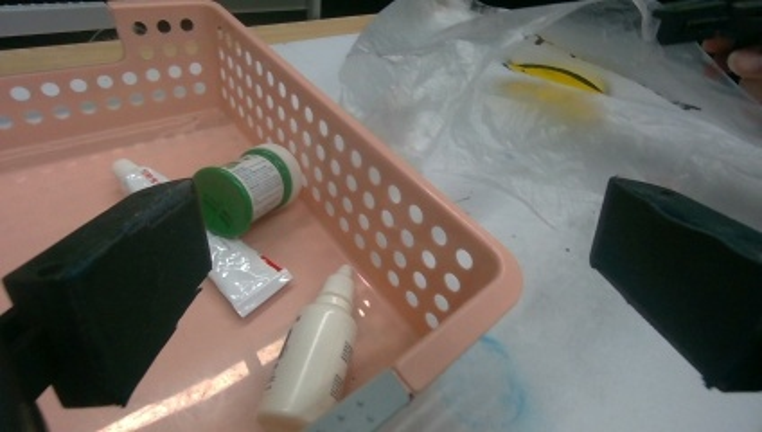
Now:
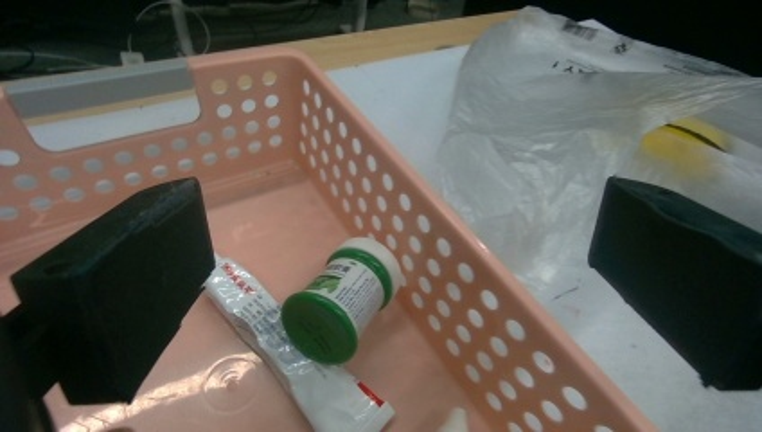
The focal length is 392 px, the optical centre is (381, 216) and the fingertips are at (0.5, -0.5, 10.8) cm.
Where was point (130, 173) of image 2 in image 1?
[58, 106]
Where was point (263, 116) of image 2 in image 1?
[185, 61]
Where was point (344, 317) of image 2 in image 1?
[241, 188]
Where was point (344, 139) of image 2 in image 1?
[259, 75]
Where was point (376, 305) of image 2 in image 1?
[274, 188]
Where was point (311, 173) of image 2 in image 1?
[234, 115]
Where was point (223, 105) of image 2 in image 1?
[145, 47]
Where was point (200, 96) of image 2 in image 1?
[122, 36]
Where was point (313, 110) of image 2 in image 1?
[228, 52]
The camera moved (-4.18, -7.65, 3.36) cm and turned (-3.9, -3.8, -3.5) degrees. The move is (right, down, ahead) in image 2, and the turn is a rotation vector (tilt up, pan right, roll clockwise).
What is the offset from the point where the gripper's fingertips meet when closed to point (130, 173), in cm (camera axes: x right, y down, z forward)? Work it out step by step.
Same point in image 1: (58, 106)
Lens distortion: small
Corrected for the turn = (58, 106) rotated by (3.9, 3.8, 3.5) degrees = (101, 65)
Parallax in y = 65 - 173 = -108 px
Pixels from centre = 65 - 216 = -151 px
Depth = (focal length · move down - pixels from centre · move ahead) / parallax = (392 · (-7.65) - (-151) · 3.36) / (-108) = (-2998.8 - (-507.36)) / (-108) = -2491.44 / (-108) = 23.1 cm
Right of the camera ≈ -15.0 cm
Down from the camera ≈ -2.6 cm
Offset = (right, down, depth) - fingertips = (-15.0, -2.6, 23.1) - (0.5, -0.5, 10.8) = (-15.5, -2.1, 12.3) cm
Would the fingertips close on that exact spot? no
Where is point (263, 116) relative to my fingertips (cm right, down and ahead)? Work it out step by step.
Same point in image 1: (185, 61)
Lens distortion: small
Corrected for the turn = (185, 61) rotated by (3.9, 3.8, 3.5) degrees = (222, 23)
Parallax in y = 23 - 116 = -93 px
Pixels from centre = 23 - 216 = -193 px
Depth = (focal length · move down - pixels from centre · move ahead) / parallax = (392 · (-7.65) - (-193) · 3.36) / (-93) = (-2998.8 - (-648.48)) / (-93) = -2350.32 / (-93) = 25.3 cm
Right of the camera = (x - centre x) · depth / focal length = (263 - 381) · 25.3 / 392 = -7.6 cm
Down from the camera = (y - centre y) · depth / focal length = (116 - 216) · 25.3 / 392 = -6.5 cm
Offset = (right, down, depth) - fingertips = (-7.6, -6.5, 25.3) - (0.5, -0.5, 10.8) = (-8.1, -6.0, 14.5) cm
Would the fingertips close on that exact spot? no
